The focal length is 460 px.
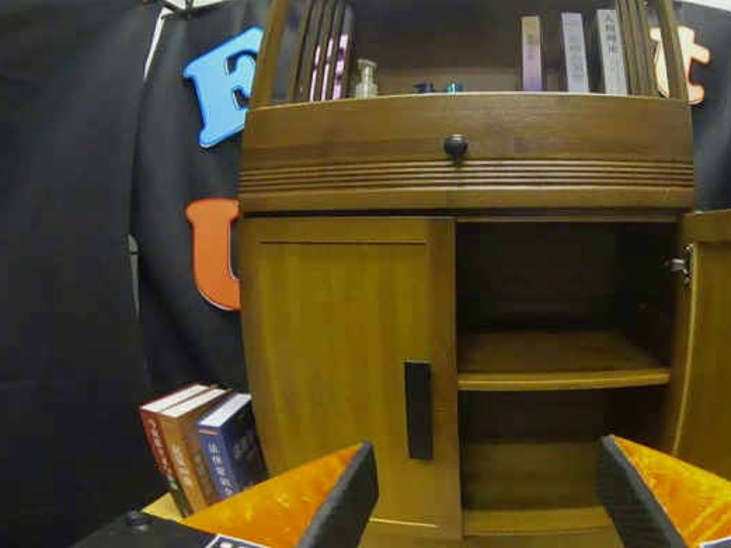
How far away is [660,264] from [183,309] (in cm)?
102.3

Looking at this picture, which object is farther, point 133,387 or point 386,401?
point 133,387

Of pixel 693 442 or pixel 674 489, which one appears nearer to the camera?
pixel 674 489

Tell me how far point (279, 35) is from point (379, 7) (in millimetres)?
319

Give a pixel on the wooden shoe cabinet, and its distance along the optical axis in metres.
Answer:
(467,146), 0.446 metres

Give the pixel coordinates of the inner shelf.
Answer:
[559,358]

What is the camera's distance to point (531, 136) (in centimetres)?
42.6

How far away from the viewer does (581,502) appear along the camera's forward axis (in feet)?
1.767

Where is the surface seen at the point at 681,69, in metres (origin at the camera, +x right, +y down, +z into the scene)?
(0.351, -0.277, 0.375)

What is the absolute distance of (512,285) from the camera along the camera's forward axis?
2.560 feet

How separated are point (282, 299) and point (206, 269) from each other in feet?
1.984

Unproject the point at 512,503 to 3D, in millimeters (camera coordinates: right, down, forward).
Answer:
(194, 402, 574)

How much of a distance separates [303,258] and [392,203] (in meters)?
0.122

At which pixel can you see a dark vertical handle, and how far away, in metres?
(418, 409), 0.475 metres

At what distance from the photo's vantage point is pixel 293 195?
502 mm

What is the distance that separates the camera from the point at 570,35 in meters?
0.568

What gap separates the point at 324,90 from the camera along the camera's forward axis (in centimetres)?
72.1

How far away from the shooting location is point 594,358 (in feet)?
1.688

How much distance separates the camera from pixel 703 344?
35.2 centimetres

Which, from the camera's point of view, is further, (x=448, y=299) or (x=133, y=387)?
(x=133, y=387)
